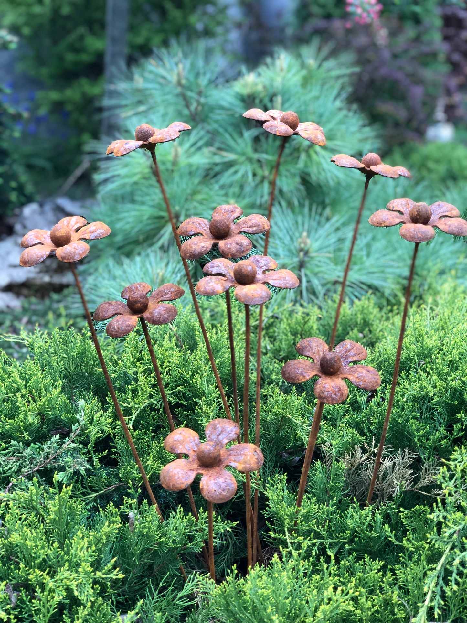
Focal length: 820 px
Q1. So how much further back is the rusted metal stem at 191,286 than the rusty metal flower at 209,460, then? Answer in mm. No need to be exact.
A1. Approximately 168 mm

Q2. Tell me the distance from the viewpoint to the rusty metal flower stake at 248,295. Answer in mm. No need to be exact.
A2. Approximately 872 mm

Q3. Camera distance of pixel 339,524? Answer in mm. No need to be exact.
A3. Approximately 1065 mm

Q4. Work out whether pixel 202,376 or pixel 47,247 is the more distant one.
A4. Pixel 202,376

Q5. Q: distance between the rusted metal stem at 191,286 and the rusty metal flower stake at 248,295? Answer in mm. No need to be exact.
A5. Approximately 190 mm

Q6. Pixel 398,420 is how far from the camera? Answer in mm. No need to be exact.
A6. Approximately 1147 mm

